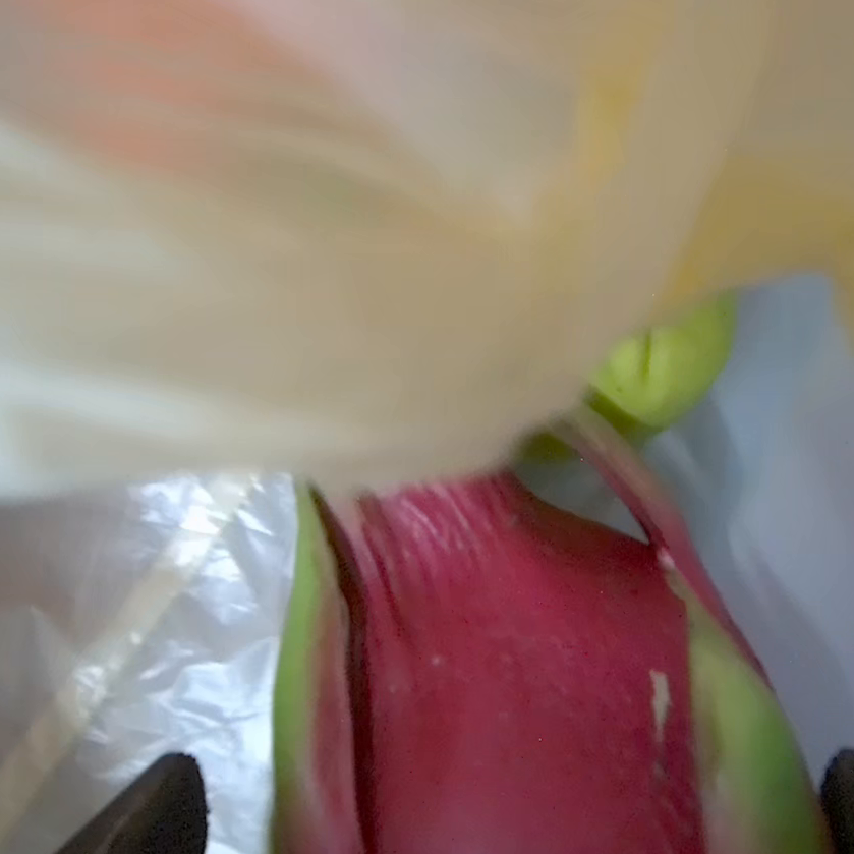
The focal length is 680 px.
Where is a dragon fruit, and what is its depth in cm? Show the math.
Location: (508, 702)
Opposite edges: (274, 725), (788, 725)
Size in the image = 788 - 274 = 514 px
Physical size ≈ 6.6 cm
Distance from the camera = focal length * physical size / size in the image = 680 * 6.6 / 514 = 8.7 cm
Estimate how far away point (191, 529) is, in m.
0.154
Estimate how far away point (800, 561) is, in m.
0.175
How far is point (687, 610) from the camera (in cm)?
9.3
